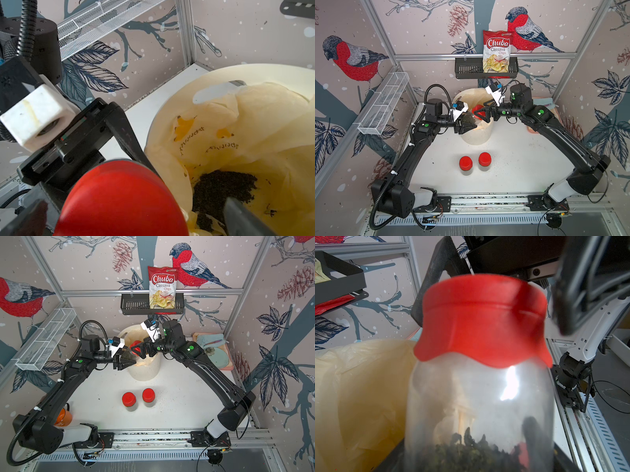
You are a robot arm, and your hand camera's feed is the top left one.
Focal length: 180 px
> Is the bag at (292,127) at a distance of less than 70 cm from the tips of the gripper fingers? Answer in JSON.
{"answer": true}
